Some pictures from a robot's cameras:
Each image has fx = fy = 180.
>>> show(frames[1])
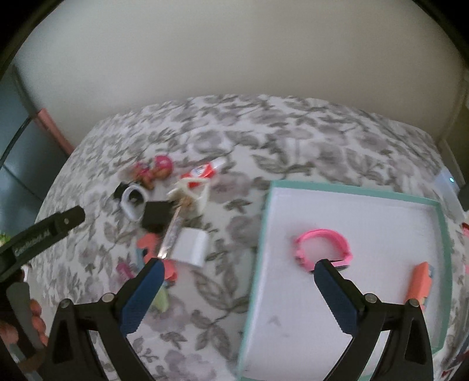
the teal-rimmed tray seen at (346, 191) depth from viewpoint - 7.8 inches.
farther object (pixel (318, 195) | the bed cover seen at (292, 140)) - The bed cover seen at (292, 140).
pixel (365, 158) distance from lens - 9.1 inches.
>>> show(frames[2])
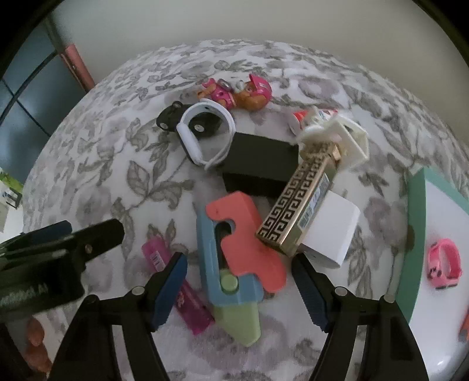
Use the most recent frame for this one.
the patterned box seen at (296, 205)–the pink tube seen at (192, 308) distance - 3.7 inches.
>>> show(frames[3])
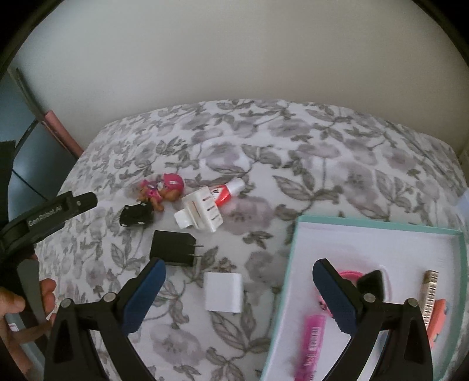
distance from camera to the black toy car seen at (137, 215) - 9.7 inches.
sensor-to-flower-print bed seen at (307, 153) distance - 10.1 inches.
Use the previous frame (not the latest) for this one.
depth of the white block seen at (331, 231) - 3.8 inches.
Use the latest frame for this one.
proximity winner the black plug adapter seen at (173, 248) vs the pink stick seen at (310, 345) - The pink stick.
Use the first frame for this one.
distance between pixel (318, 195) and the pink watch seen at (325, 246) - 2.6 inches.
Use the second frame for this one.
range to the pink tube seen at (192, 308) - 4.2 inches.
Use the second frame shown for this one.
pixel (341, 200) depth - 4.1 inches.
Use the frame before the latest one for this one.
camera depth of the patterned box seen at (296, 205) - 3.7 inches.
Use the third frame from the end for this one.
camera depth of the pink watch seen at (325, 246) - 7.5 inches.
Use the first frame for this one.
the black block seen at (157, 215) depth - 8.9 inches.
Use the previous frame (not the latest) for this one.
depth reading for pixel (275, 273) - 4.0 inches.
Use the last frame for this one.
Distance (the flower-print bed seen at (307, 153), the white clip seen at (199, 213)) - 7.2 inches.
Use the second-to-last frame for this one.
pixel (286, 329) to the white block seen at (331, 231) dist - 2.9 inches.
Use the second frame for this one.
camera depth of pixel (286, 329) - 4.0 inches.
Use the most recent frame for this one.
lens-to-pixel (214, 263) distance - 8.3 inches.
